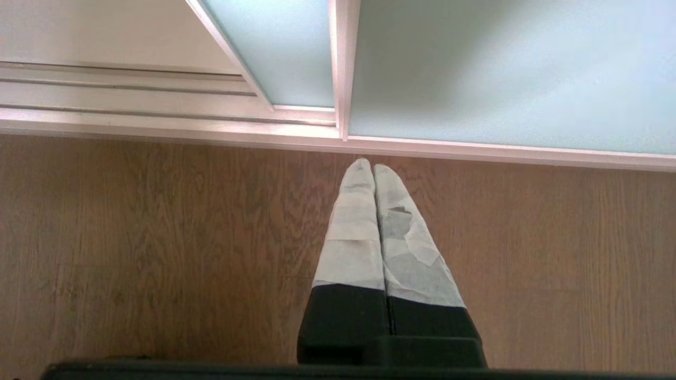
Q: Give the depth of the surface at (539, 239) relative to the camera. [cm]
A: The depth is 59.8 cm.
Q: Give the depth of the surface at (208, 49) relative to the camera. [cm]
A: Looks like 52.1 cm.
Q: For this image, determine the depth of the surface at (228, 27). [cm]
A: Somewhere near 29.7 cm.
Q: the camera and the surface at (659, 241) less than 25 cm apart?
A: No.
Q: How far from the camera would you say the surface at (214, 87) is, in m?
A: Maybe 0.524 m.
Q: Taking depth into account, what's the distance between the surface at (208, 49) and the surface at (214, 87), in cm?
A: The distance is about 6.0 cm.
